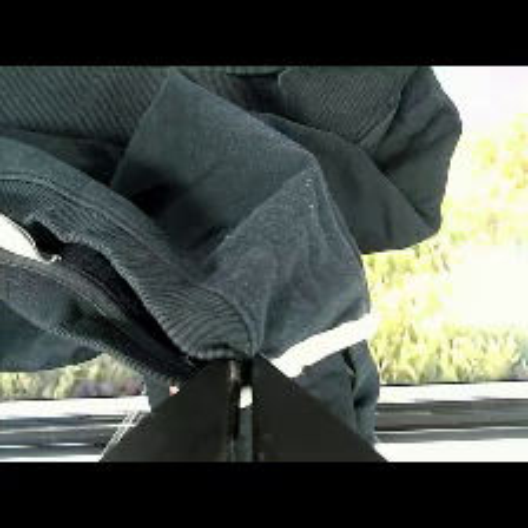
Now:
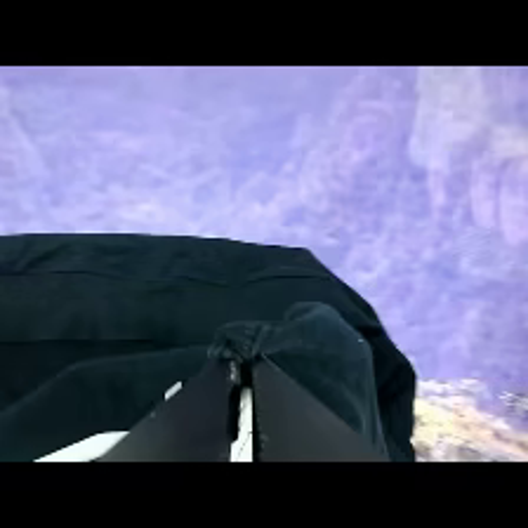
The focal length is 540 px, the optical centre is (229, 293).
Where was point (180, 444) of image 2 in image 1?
on the gripper
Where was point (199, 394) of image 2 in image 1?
on the gripper
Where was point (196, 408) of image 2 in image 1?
on the gripper
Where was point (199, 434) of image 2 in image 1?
on the gripper
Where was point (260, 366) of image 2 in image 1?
on the gripper
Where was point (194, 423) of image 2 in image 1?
on the gripper
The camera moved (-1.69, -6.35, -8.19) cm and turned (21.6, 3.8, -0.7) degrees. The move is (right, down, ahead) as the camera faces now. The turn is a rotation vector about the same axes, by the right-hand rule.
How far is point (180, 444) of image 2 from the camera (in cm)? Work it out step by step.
Same point in image 1: it moves with the camera, so can't triangulate
Estimated depth ~ 13.0 cm
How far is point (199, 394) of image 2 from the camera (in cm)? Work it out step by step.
Same point in image 1: it moves with the camera, so can't triangulate
Estimated depth ~ 15.8 cm
